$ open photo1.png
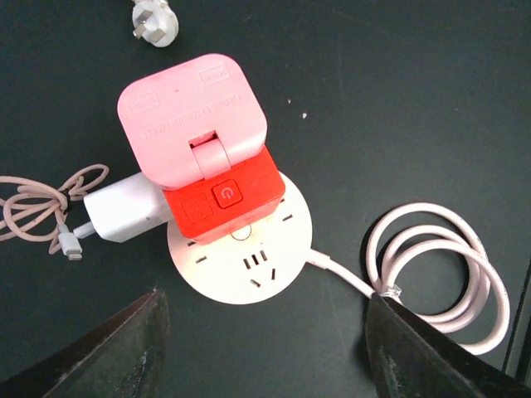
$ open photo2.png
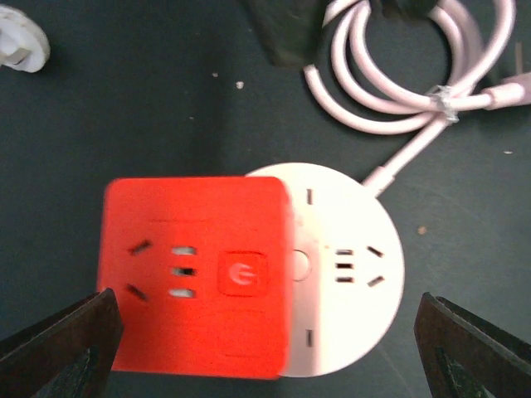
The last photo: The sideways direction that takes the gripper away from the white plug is left.
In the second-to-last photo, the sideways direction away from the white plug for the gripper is right.
